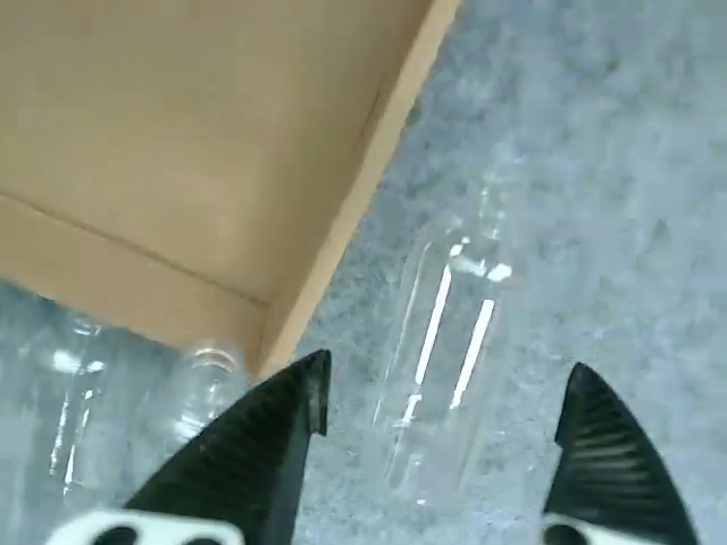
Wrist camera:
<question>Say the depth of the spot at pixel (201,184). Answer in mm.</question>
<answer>Its depth is about 172 millimeters.</answer>
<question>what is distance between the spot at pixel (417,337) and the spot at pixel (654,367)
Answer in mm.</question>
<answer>Looks like 91 millimeters.</answer>
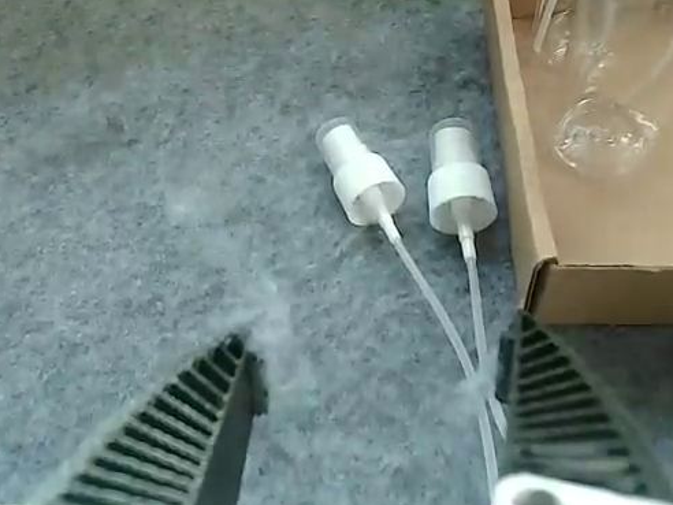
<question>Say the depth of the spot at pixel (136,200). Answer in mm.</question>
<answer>Its depth is about 255 millimeters.</answer>
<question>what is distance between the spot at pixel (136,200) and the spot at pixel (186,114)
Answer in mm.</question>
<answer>Looks like 49 millimeters.</answer>
